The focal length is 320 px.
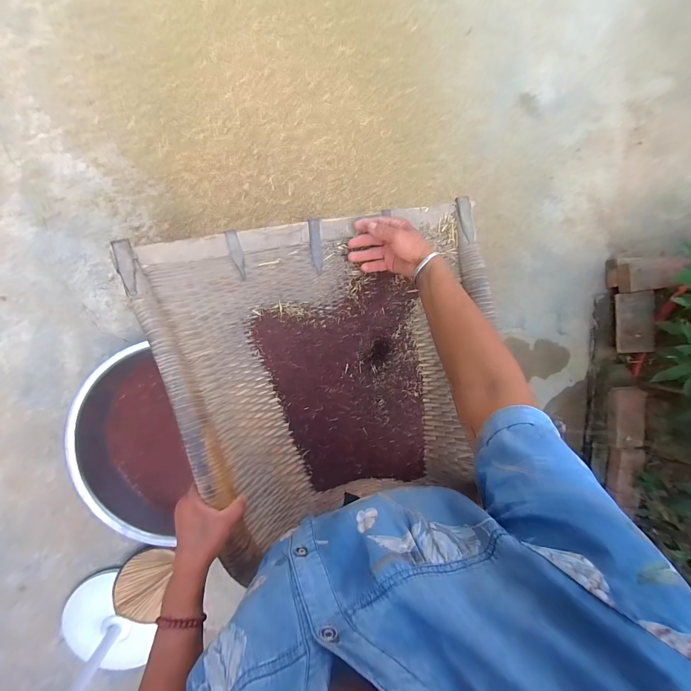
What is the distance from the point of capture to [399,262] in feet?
1.694

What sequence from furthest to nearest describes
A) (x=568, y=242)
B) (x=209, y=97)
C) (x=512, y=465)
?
(x=568, y=242) > (x=209, y=97) > (x=512, y=465)

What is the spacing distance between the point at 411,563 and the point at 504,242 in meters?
1.339

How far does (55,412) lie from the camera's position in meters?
1.230

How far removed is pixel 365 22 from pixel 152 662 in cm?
174.8

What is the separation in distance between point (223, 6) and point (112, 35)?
1.308 ft

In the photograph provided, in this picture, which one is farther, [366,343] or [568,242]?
[568,242]

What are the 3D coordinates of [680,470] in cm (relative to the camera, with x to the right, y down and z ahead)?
(141.8, 52.9, 135.2)

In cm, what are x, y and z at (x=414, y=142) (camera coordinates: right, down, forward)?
(26.5, -77.6, 122.1)

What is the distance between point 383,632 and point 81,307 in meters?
1.470

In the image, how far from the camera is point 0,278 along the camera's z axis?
44.47 inches

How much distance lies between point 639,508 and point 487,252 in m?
1.192

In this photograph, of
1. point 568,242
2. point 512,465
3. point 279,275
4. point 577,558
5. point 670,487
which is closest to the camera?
point 577,558

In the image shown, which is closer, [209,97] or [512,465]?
[512,465]

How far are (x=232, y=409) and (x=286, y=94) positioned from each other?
1.193 meters

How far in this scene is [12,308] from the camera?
120.4 cm

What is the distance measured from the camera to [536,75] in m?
1.313

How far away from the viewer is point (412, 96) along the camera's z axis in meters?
1.204

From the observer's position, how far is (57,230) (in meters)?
1.150

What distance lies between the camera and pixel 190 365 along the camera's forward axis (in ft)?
1.505

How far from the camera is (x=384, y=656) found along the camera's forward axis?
20.0 centimetres

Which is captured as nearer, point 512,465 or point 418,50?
point 512,465

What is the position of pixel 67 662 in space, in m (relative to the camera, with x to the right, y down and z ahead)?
(-1.162, 1.327, 1.334)
